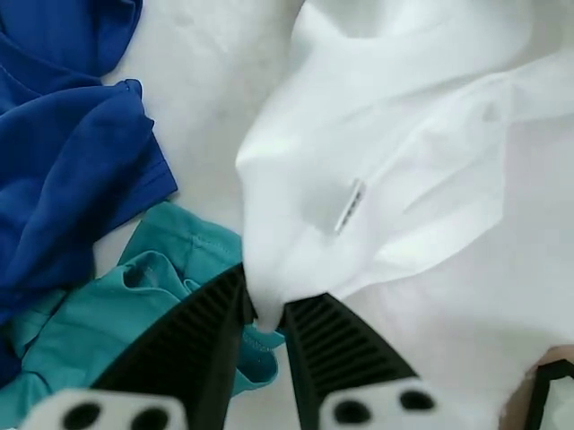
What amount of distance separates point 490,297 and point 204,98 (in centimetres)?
17.7

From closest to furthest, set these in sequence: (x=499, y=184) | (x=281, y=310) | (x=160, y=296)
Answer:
(x=281, y=310) → (x=499, y=184) → (x=160, y=296)

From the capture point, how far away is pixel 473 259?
0.199 meters

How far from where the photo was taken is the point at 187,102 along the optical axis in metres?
0.214

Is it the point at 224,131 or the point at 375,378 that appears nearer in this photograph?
the point at 375,378

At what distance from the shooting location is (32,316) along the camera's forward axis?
0.244 meters

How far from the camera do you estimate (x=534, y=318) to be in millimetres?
200

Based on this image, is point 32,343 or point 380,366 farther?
point 32,343

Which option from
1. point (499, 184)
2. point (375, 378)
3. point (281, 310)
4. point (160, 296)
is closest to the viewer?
point (375, 378)

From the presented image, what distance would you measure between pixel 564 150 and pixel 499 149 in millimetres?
28

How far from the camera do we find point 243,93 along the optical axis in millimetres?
205

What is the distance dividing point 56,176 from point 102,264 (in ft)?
0.239

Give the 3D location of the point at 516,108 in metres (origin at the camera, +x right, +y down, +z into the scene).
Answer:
(0.097, -0.045, 0.173)

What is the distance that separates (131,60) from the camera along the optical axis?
0.704 ft

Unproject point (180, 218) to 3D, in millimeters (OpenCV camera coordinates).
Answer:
(-60, 2, 229)

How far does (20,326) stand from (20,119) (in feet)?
0.412

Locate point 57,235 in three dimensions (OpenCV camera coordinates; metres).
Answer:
(-0.122, 0.011, 0.217)

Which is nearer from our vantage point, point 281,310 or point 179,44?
point 281,310

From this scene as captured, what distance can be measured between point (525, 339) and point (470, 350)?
1.04 inches

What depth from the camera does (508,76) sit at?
16.9 cm

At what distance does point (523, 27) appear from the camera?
6.59 inches

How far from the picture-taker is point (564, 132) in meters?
0.176

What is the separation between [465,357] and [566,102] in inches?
5.20
